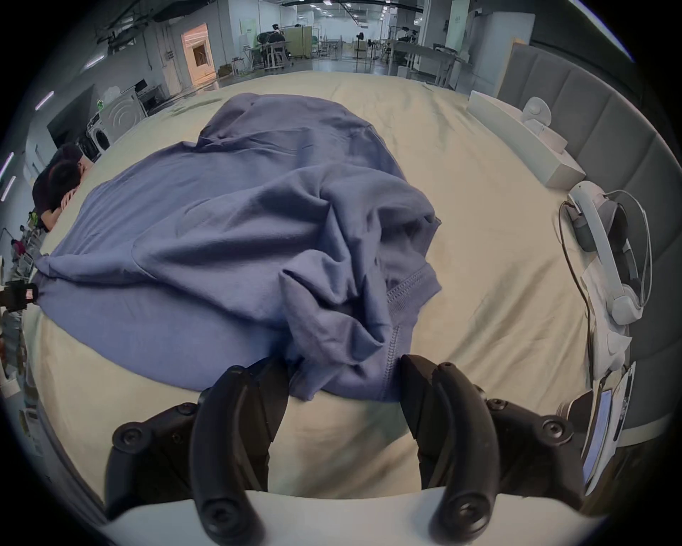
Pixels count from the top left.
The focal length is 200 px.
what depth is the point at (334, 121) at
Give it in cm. 21.0cm.
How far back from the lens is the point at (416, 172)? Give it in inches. 7.0in.
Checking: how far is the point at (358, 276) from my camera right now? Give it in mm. 108mm.
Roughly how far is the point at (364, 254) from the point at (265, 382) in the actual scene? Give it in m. 0.082m.
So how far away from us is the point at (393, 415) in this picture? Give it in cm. 9.1cm.
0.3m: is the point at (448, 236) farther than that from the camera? No.
